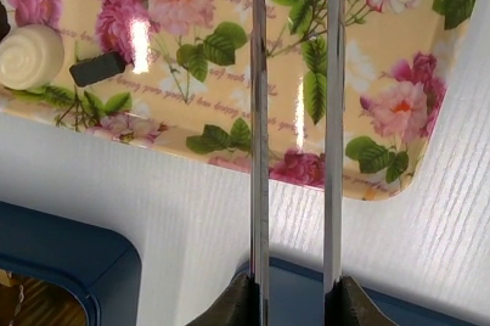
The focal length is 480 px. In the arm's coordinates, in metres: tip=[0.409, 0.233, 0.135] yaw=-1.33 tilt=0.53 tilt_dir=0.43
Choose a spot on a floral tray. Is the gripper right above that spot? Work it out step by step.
Floral tray: at (161, 0)
Spot straight below the gripper: (322, 190)
Error right in the picture ≈ -0.078 m
Error up in the picture ≈ 0.091 m
Picture right, in the arm's axes = (cos(yaw), sin(yaw)) = (cos(-1.33), sin(-1.33)) = (0.238, -0.971)
Picture up, in the arm's axes = (-sin(yaw), cos(yaw)) = (0.971, 0.238)
Move = error right × picture right + error up × picture up = -0.078 × (0.238, -0.971) + 0.091 × (0.971, 0.238) = (0.070, 0.097) m
New position = tip + move = (0.409, 0.233) + (0.070, 0.097) = (0.479, 0.330) m
Length of the move = √(0.070² + 0.097²) = 0.120 m
Lined up (within 0.02 m)? 0.120 ≥ 0.02, so no
